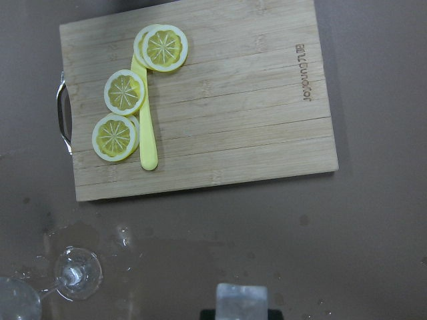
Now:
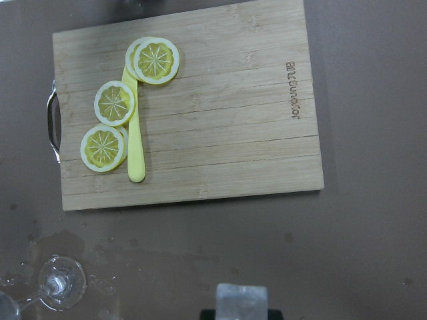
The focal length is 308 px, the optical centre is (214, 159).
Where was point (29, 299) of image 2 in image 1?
[46, 290]
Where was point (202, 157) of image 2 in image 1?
[214, 142]
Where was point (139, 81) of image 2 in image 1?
[148, 69]
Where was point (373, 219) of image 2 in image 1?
[388, 199]
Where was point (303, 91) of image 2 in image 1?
[314, 73]
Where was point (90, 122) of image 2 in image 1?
[100, 112]
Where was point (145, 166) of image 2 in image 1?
[157, 154]
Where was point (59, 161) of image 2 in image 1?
[70, 153]
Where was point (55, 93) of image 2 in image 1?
[64, 84]
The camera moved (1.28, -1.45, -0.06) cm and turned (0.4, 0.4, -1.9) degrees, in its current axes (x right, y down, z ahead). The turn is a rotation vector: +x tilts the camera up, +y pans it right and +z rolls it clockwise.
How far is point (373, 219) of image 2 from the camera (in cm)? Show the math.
Same point in image 1: (388, 199)
Lens distortion: small
With the camera's turn undone = (388, 199) rotated by (-0.4, -0.4, 1.9) degrees = (384, 207)
Shift in y = 207 - 219 = -12 px
Pixels from centre = 207 - 159 = 48 px
Depth = (focal length · move down - pixels from centre · move ahead) / shift = (308 · (-1.45) - 48 · (-0.06)) / (-12) = (-446.6 - (-2.88)) / (-12) = -443.72 / (-12) = 37.0 cm
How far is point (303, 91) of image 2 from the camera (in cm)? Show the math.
Same point in image 1: (314, 73)
Lens distortion: small
With the camera's turn undone = (314, 73) rotated by (-0.4, -0.4, 1.9) degrees = (314, 79)
Shift in y = 79 - 91 = -12 px
Pixels from centre = 79 - 159 = -80 px
Depth = (focal length · move down - pixels from centre · move ahead) / shift = (308 · (-1.45) - (-80) · (-0.06)) / (-12) = (-446.6 - 4.8) / (-12) = -451.4 / (-12) = 37.6 cm
